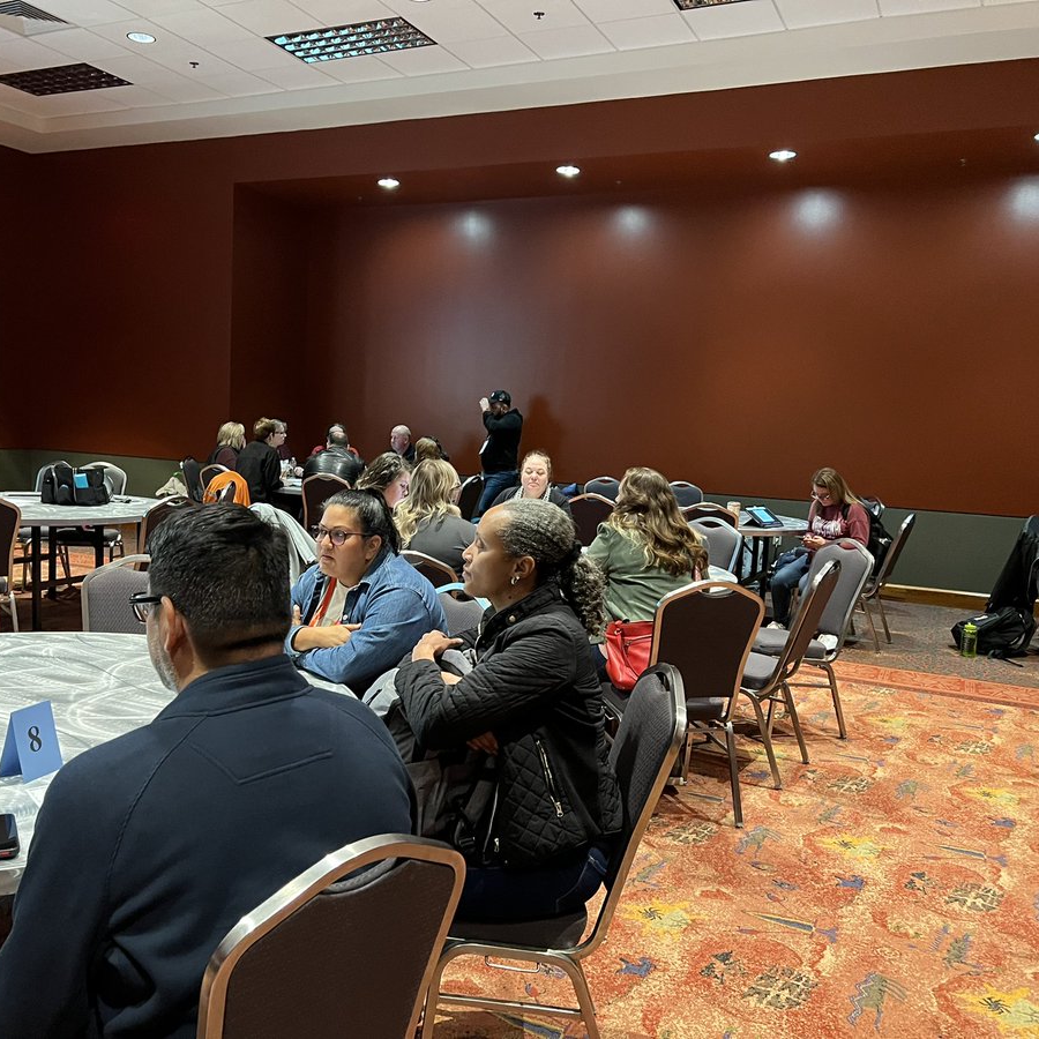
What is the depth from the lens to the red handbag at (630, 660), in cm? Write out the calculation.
Edge pixels: (626, 621), (626, 692)
Actual size across the line of sight ~ 26.1 cm
Size in pixels = 692 - 621 = 71 px
Focal length ~ 1030 px
Depth = focal length * actual size / size in pixels = 1030 * 26.1 / 71 = 378.6 cm
